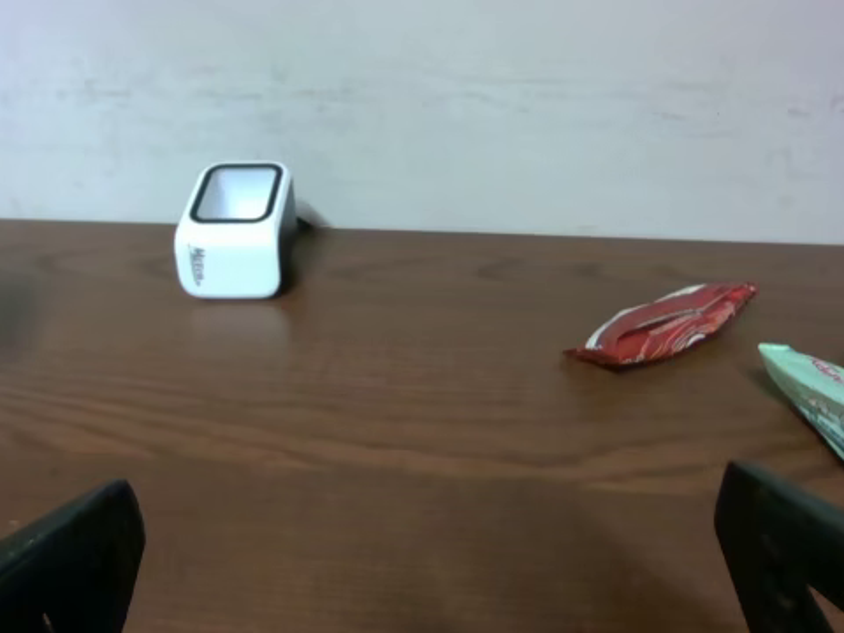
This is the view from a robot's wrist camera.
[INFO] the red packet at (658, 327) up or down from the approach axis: down
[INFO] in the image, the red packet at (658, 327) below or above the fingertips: above
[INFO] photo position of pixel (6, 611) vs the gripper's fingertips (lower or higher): lower
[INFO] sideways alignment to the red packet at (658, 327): 169 mm to the right
